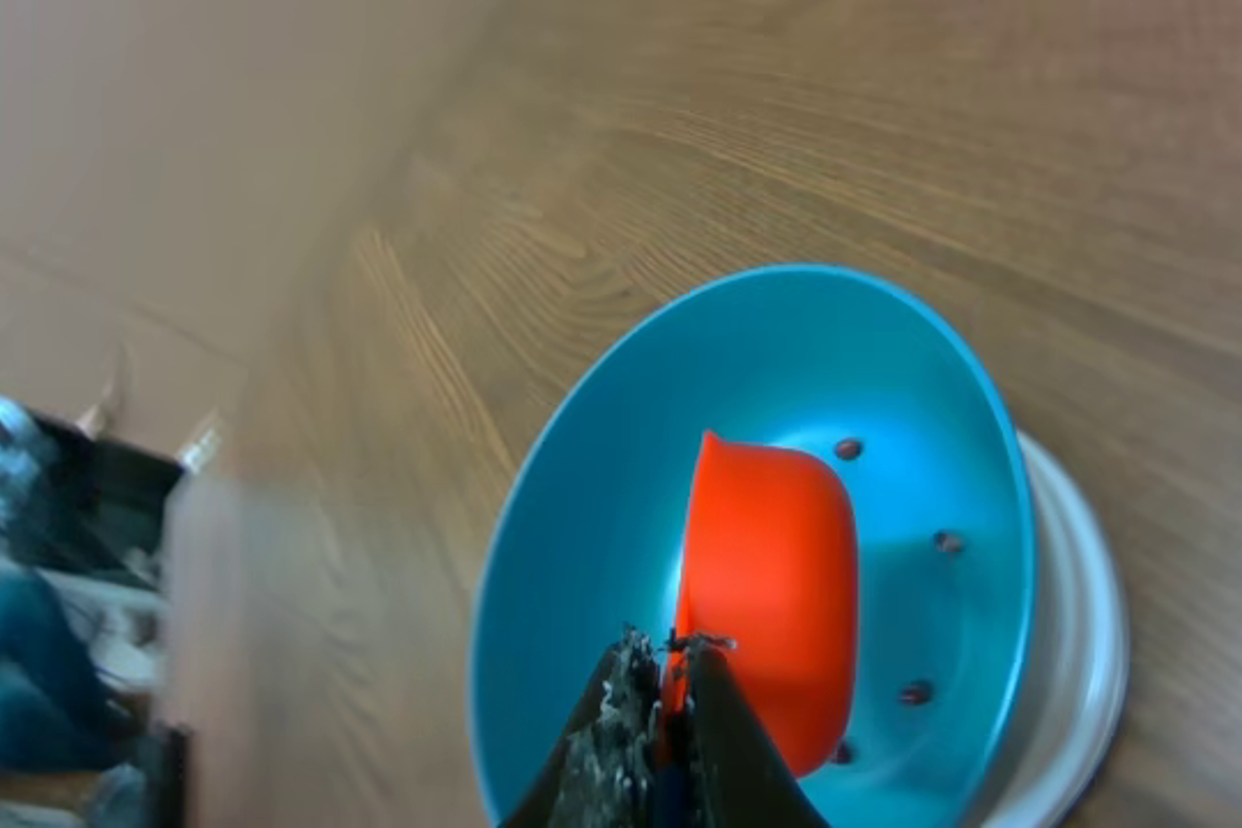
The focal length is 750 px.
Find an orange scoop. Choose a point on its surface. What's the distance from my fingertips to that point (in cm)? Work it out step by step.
Where the fingertips would meet: at (682, 684), depth: about 9.5 cm
Orange scoop: at (769, 576), depth: about 11.9 cm
Ahead = object depth - fingertip depth = 11.9 - 9.5 = 2.4 cm
Right of the fingertips: about 1.4 cm
Down from the fingertips: about -0.8 cm
Straight-line distance = sqrt(ahead^2 + right^2 + down^2) = sqrt(2.4^2 + 1.4^2 + (-0.8)^2) = 2.9 cm
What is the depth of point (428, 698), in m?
0.396
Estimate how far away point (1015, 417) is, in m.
0.254
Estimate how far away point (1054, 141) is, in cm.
29.1
